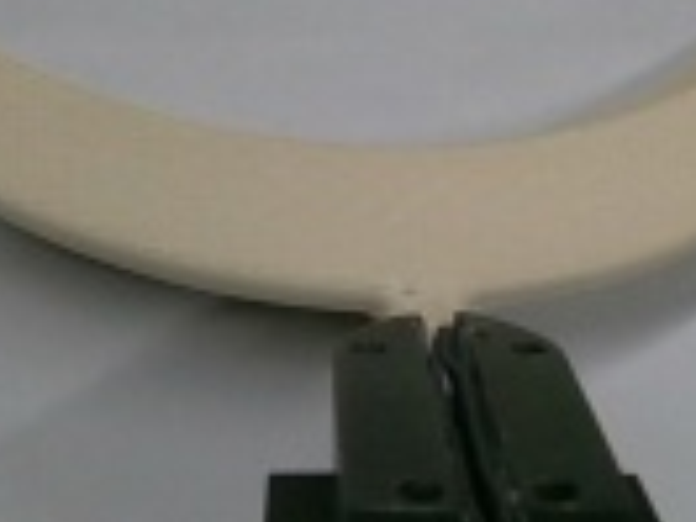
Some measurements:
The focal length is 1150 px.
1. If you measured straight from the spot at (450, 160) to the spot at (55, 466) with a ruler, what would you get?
2.0 inches
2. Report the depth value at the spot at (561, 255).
4.3 inches
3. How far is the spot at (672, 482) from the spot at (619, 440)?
0.3 inches
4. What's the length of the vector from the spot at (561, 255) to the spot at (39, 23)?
2.8 inches
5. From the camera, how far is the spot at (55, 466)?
4.4 inches
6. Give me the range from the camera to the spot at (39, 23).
5.5 inches
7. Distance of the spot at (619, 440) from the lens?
4.4 inches
